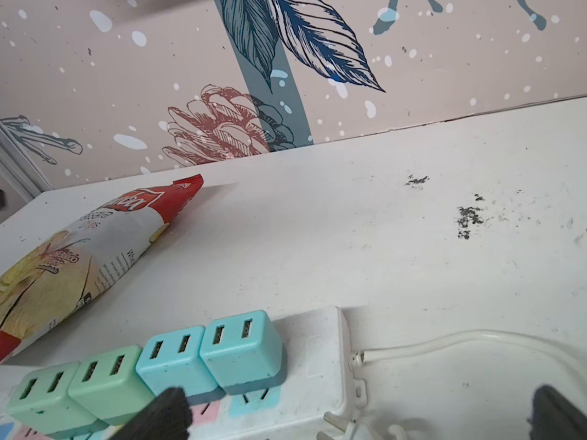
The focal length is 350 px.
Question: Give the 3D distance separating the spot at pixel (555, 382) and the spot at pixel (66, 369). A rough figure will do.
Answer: 12 in

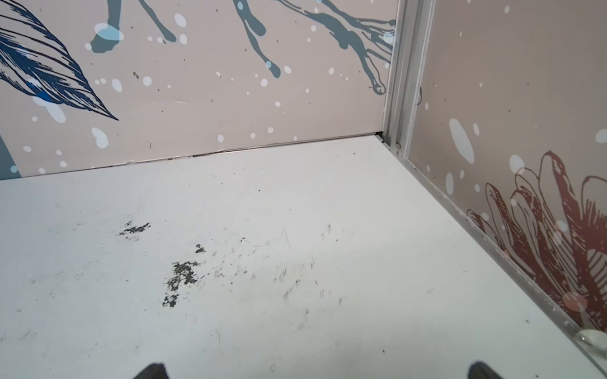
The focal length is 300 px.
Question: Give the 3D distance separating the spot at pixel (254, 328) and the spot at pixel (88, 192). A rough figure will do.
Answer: 11 in

